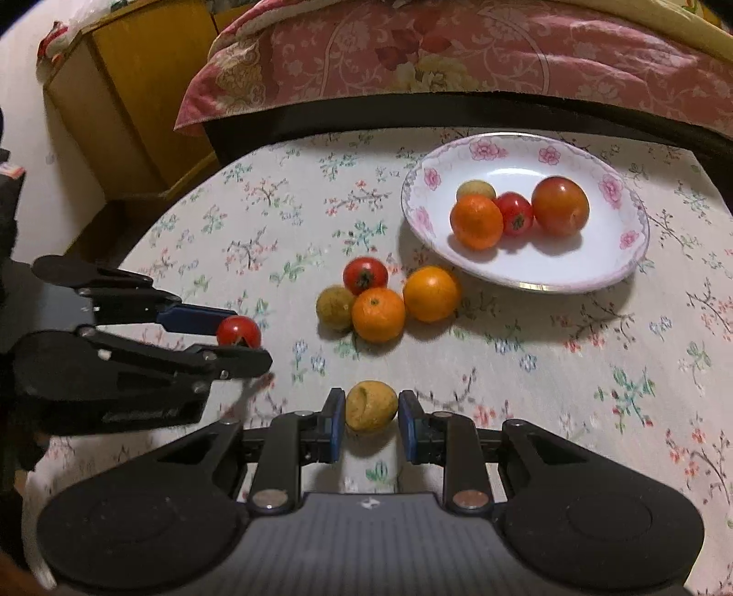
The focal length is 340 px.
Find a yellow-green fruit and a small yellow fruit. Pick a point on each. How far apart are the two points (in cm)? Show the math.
Yellow-green fruit: pixel (335, 307), depth ≈ 20.1 cm
Small yellow fruit: pixel (371, 405), depth ≈ 13.5 cm
Gap across the image ≈ 4.7 cm
Depth gap = 20.1 - 13.5 = 6.6 cm
Distance = √(gap across the image² + depth gap²) = √(4.7² + 6.6²) = 8.1 cm
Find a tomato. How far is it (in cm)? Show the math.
Location: (365, 275)
Edges: (343, 281), (385, 266)
Apparent size = √((385 - 343)² + (281 - 266)²) = 45 px
Actual size ≈ 2.7 cm
Distance = focal length · actual size / apparent size = 340 · 2.7 / 45 = 20.4 cm
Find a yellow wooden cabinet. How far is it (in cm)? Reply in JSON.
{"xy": [128, 91], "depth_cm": 49.6}
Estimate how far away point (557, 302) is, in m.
0.192
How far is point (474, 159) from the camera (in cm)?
26.4
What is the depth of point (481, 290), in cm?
20.9
